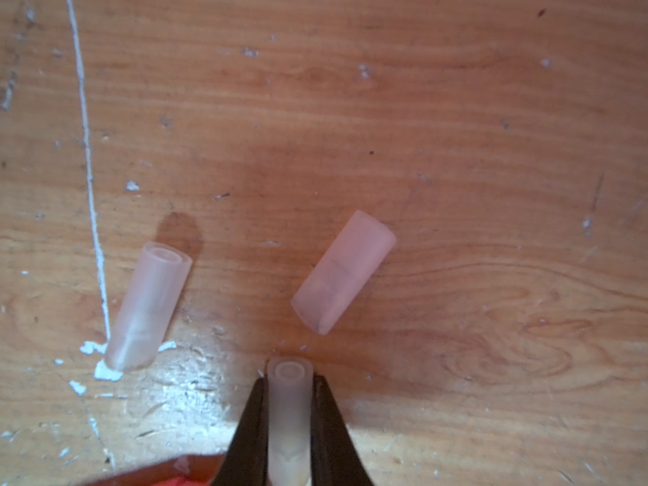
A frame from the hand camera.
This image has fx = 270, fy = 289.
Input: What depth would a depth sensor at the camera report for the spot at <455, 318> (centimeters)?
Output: 10.3 centimetres.
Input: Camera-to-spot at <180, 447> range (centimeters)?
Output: 9.7 centimetres.
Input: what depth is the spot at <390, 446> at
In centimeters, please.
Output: 10.6 centimetres.
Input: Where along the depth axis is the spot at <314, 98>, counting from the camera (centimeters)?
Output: 8.7 centimetres.
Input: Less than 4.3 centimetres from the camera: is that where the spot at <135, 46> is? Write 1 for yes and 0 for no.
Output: 0
